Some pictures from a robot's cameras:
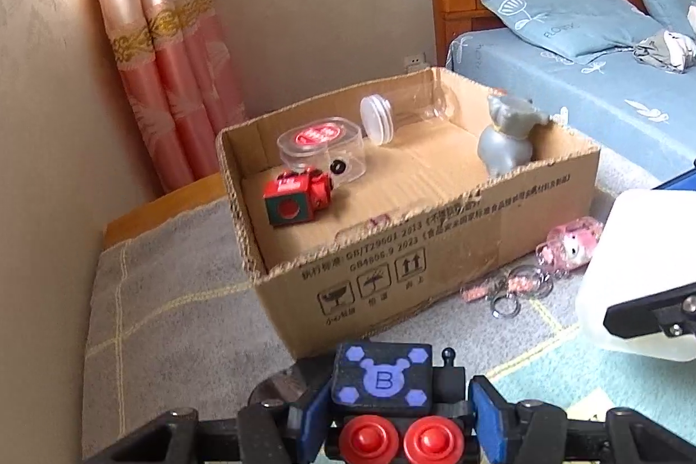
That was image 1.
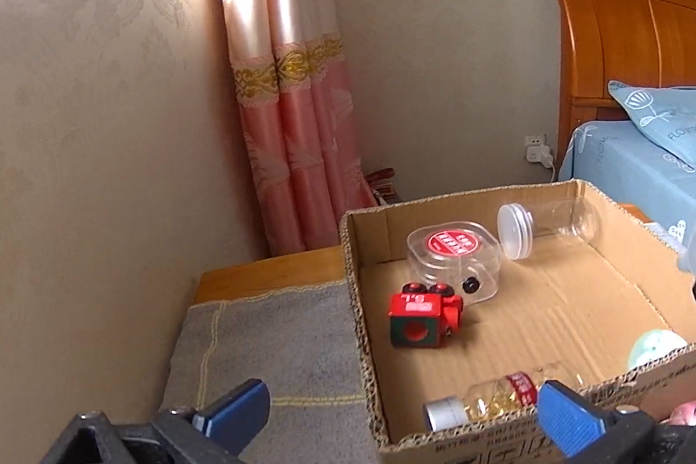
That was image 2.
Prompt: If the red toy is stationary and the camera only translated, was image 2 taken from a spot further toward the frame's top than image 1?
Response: Yes

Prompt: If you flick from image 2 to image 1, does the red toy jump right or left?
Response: Left

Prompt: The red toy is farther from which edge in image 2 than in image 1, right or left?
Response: Left

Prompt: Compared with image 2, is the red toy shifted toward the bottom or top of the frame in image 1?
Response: Top

